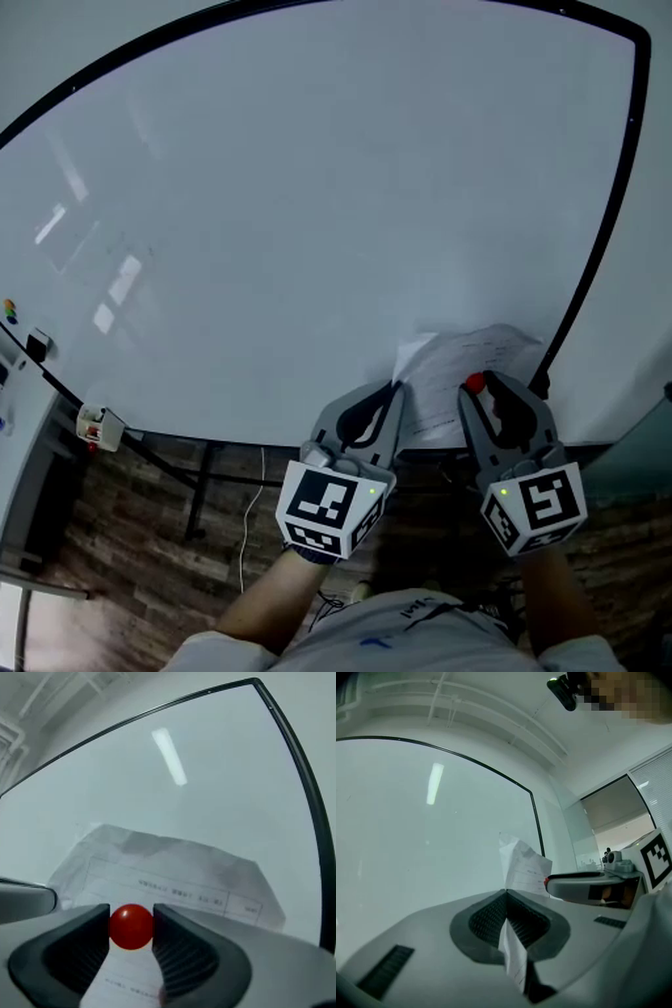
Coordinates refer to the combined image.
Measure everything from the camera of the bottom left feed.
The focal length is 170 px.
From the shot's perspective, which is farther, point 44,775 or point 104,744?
point 44,775

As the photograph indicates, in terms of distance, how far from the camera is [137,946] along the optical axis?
3.91 inches

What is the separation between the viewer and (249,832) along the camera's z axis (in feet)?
0.622

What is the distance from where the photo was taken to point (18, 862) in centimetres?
35.6

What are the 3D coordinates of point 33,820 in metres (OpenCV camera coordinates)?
(-0.386, -0.052, 0.382)

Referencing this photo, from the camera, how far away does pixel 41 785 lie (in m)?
0.417

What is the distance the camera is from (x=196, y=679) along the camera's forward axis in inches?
30.07

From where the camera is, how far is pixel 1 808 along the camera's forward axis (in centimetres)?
56.3

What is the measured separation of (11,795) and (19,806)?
197 mm

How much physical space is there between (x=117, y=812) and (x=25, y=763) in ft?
7.839

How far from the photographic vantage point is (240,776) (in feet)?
0.687

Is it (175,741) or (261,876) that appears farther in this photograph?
(175,741)

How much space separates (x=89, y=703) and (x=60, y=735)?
53.6cm

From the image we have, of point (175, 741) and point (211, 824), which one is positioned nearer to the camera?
point (211, 824)

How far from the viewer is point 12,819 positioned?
0.454 metres

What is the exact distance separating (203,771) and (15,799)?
28.18 inches

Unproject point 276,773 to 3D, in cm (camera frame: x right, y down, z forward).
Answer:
(14.0, -7.9, 19.4)
